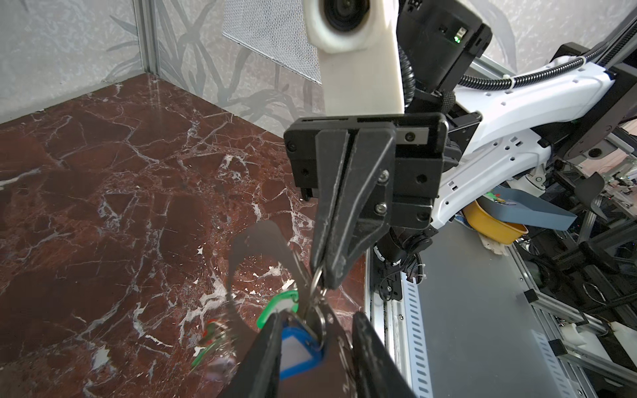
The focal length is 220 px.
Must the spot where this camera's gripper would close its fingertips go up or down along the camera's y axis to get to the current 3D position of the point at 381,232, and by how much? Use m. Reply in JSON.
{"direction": "up", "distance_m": 0.030}

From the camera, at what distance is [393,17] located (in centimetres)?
9.8

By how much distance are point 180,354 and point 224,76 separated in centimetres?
66.0

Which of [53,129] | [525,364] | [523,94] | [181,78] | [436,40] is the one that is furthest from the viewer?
[181,78]

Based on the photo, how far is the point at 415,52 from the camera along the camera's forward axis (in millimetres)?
175

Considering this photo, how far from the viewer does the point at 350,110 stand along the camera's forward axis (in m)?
0.14

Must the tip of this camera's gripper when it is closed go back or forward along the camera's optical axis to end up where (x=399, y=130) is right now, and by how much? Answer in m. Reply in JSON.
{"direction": "forward", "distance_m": 0.043}

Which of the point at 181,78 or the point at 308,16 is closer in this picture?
the point at 308,16

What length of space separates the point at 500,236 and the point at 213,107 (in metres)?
0.94

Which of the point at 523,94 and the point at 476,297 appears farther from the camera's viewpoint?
the point at 476,297

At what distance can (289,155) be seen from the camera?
0.16m

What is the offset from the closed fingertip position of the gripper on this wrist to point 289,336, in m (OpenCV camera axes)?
(-0.010, 0.000, -0.007)

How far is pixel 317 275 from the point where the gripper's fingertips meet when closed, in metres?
0.02

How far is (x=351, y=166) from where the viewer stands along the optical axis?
11.6cm

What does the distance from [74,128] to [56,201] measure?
0.567 ft

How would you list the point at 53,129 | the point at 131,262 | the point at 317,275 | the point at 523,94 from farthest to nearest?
the point at 53,129
the point at 131,262
the point at 523,94
the point at 317,275

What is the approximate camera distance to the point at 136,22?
0.59 m

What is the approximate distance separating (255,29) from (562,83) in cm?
58.2

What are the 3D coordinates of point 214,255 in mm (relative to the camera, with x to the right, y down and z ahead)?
(-175, 91, 380)

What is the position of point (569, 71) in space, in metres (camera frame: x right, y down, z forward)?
(0.304, -0.143, 0.269)

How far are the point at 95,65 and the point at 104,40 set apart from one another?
0.06m

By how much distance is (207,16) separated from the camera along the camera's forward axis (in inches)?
22.97

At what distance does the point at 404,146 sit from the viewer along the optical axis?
145 millimetres

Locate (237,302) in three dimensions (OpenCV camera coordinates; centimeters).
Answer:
(-12.4, 15.2, 34.8)

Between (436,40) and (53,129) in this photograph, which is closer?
(436,40)

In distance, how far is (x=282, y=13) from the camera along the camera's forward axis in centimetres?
54.3

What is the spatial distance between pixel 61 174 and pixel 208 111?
1.111 ft
